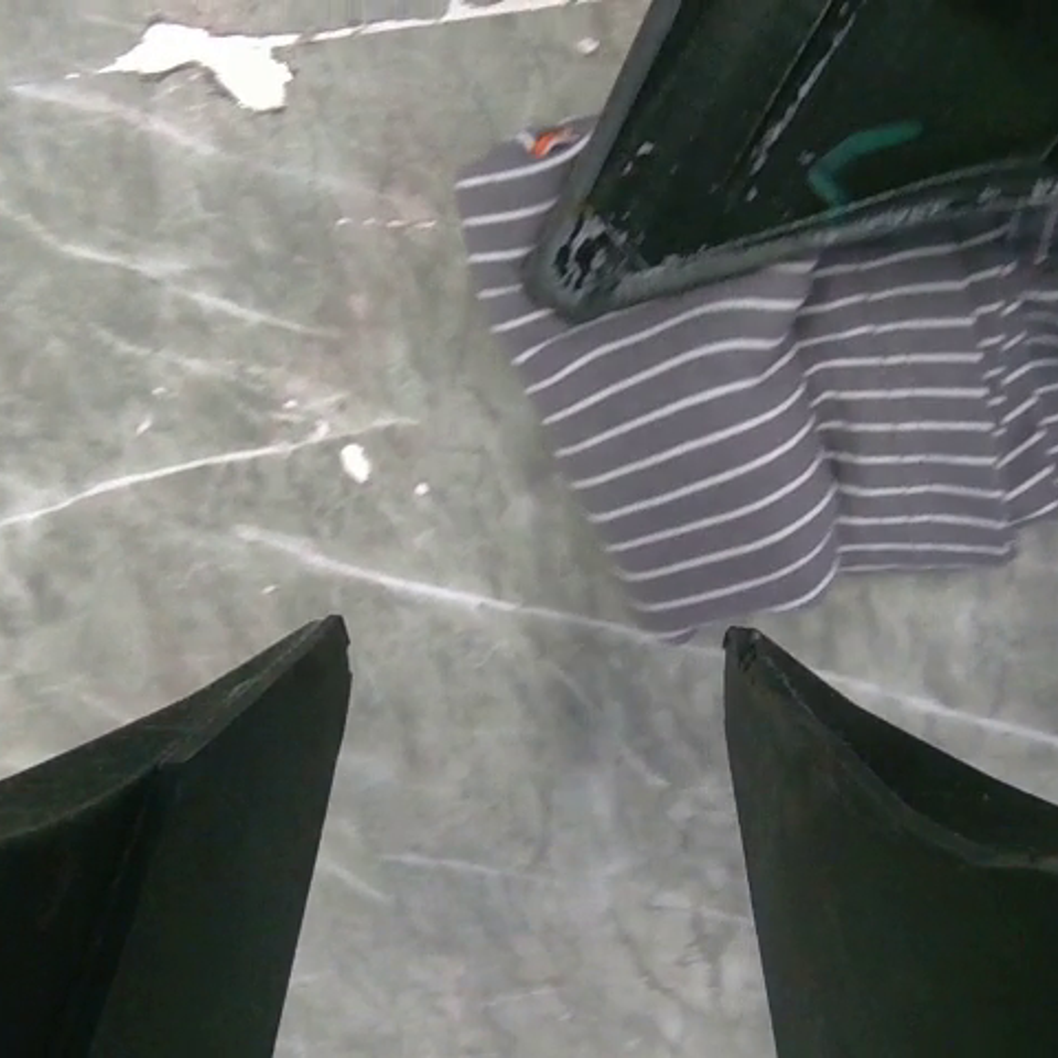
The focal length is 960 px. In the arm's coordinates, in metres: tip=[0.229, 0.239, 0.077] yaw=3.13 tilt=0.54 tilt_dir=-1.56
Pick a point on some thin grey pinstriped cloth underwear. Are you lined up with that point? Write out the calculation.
Thin grey pinstriped cloth underwear: pixel (805, 417)
Going straight down, the gripper lands at: (545, 508)
Offset right in the image ≈ 0.048 m
Offset up in the image ≈ 0.029 m
Image right, in the arm's axes = (cos(yaw), sin(yaw)) = (cos(3.13), sin(3.13)) = (-1.000, 0.012)
Image up, in the arm's axes = (-sin(yaw), cos(yaw)) = (-0.012, -1.000)
Move = offset right × image right + offset up × image up = 0.048 × (-1.000, 0.012) + 0.029 × (-0.012, -1.000) = (-0.048, -0.028) m
Goal = tip + move = (0.229, 0.239) + (-0.048, -0.028) = (0.181, 0.211) m
Distance to move = √((-0.048)² + (-0.028)²) = 0.056 m
Lined up (within 0.02 m)? 0.056 ≥ 0.02, so no
